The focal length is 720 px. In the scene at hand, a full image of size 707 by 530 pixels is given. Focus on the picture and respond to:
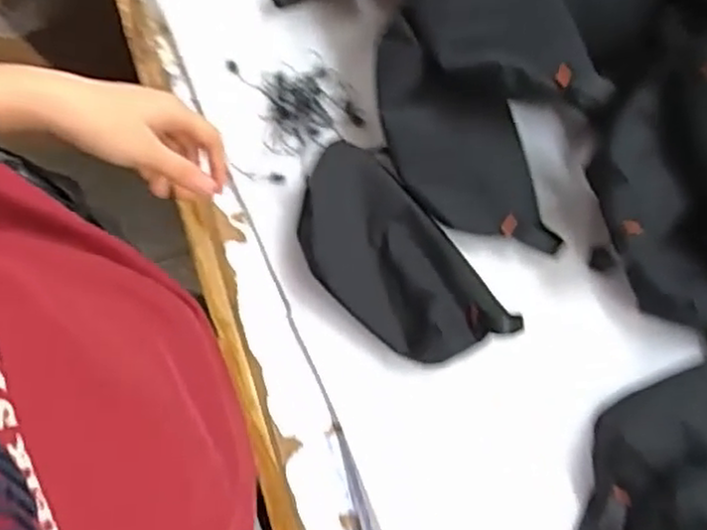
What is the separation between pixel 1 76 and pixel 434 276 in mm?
306

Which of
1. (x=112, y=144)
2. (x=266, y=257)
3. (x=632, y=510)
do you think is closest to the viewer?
(x=112, y=144)

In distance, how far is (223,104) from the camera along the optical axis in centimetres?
60.9

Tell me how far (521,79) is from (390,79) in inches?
3.85

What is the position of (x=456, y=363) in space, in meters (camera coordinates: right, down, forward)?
(0.079, 0.076, 0.547)

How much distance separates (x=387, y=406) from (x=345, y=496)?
7.4 cm

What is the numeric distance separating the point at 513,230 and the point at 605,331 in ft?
0.350

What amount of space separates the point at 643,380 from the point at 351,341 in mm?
228

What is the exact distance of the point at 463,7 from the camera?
1.742 feet

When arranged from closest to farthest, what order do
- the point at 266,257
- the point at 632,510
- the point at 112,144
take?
the point at 112,144, the point at 632,510, the point at 266,257

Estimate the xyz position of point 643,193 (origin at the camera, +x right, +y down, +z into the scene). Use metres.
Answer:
(0.212, -0.053, 0.512)

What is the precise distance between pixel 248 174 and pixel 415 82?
153mm

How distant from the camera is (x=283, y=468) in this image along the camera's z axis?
54.8cm

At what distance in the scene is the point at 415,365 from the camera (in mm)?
557

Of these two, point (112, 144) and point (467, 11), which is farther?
point (467, 11)

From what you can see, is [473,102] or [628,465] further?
[473,102]

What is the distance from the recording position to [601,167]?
519 millimetres

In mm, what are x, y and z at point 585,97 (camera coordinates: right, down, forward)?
(172, -124, 524)

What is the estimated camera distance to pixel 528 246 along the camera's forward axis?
1.849 ft

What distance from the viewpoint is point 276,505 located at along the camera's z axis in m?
0.538

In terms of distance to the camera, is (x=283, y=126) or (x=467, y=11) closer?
(x=467, y=11)

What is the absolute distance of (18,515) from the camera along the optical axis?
0.204 m

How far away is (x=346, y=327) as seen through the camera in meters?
0.570
